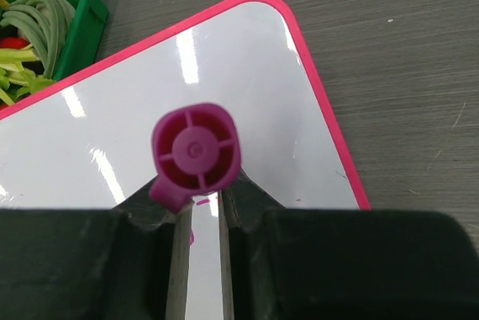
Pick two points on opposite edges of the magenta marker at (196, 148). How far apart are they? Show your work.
Physical size ≈ 1.8 cm
Opposite edges: (194, 194), (198, 104)
Size in the image = sqrt((198 - 194)^2 + (194 - 104)^2) = 90 px
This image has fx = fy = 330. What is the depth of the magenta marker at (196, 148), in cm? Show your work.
Distance from the camera = focal length * physical size / size in the image = 330 * 1.8 / 90 = 6.6 cm
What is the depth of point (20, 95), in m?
0.424
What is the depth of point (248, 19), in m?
0.185
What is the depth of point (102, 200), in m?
0.215
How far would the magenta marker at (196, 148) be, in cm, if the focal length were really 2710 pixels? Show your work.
Distance from the camera = focal length * physical size / size in the image = 2710 * 1.8 / 90 = 54.2 cm
